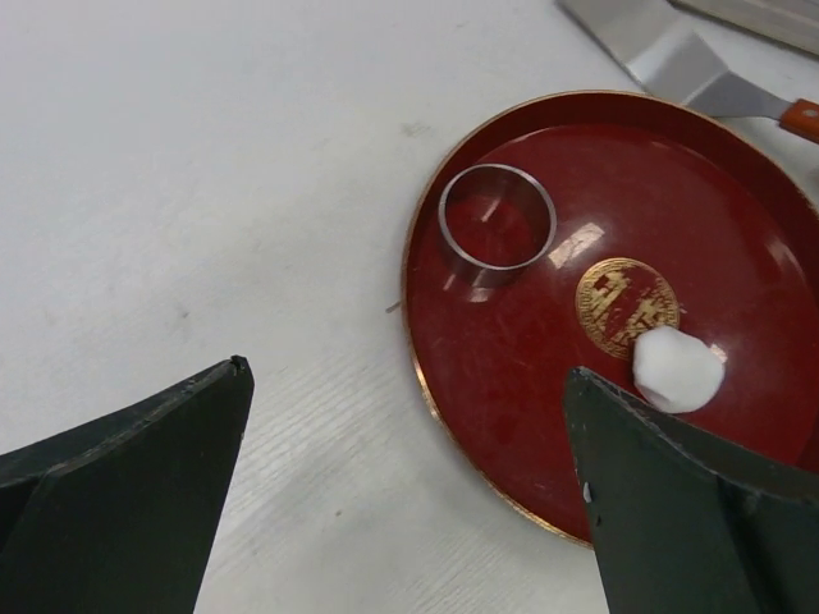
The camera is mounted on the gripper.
**Question:** Which is closer to the hand's fingertips, the red plate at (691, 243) or the thin metal blade? Tell me briefly.
**Answer:** Closer one's the red plate.

